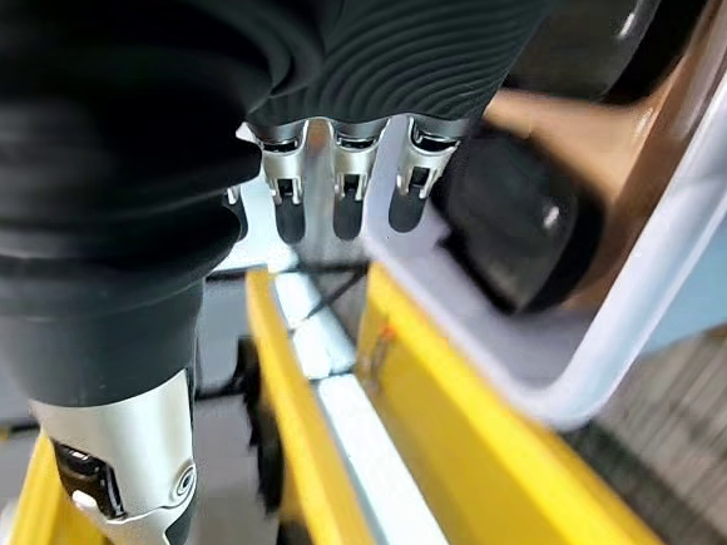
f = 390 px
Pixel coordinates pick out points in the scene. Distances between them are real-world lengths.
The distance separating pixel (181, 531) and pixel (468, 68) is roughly 0.12 m.
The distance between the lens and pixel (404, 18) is 0.07 m.
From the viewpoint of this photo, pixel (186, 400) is 0.08 m away.
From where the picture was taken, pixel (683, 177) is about 0.23 m away.
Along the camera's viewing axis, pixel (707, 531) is 0.58 m out.
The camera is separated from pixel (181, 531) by 0.09 m.
